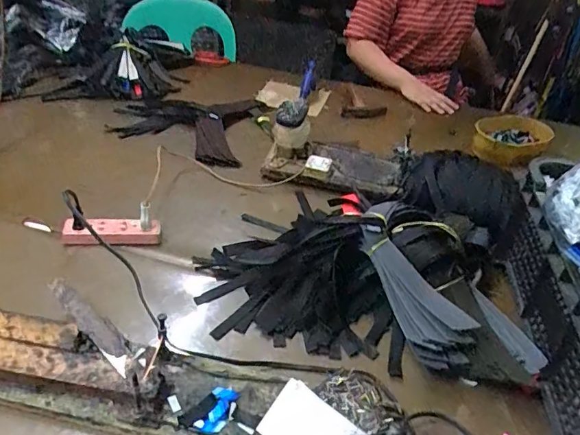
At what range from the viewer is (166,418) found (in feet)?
1.790

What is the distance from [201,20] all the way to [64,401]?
5.163ft

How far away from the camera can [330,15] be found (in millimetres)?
2669

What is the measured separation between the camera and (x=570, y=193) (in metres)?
0.632

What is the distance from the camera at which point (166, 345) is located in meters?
0.616

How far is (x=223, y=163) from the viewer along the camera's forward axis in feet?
3.435

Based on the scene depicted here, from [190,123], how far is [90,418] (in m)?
0.731

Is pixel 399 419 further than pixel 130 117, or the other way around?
pixel 130 117

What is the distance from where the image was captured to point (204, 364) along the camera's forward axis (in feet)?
2.003

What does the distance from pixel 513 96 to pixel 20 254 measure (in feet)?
5.509

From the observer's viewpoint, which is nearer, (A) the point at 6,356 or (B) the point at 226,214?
(A) the point at 6,356

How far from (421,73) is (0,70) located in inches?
47.63

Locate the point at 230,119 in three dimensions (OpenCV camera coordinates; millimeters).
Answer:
(-143, -234, 1167)

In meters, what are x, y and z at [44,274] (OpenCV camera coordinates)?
(-0.390, 0.091, 0.781)

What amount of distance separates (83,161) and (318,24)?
1962 mm

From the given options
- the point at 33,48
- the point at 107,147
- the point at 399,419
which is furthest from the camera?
the point at 33,48

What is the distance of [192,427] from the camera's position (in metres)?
0.544

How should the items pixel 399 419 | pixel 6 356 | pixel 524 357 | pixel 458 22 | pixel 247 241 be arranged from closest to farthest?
pixel 399 419 → pixel 6 356 → pixel 524 357 → pixel 247 241 → pixel 458 22

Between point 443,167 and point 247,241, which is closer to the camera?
point 247,241

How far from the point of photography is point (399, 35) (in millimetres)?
1532

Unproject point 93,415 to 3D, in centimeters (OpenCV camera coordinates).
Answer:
(-22.2, 22.3, 55.4)

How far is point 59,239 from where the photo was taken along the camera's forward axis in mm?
786

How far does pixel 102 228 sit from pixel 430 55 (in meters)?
1.219
